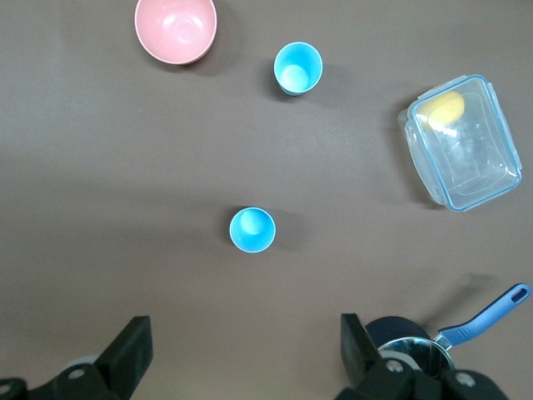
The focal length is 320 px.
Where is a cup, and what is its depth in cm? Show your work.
Pixel: (298, 62)
Opposite edges: (287, 45), (309, 89)
Size in the image = √((309 − 287)² + (89 − 45)²) = 49 px
True size ≈ 8.2 cm
Distance = focal length × true size ÷ size in the image = 320 × 8.2 ÷ 49 = 53.6 cm
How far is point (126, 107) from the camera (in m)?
0.593
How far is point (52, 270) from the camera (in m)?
0.635
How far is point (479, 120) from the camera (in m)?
0.553
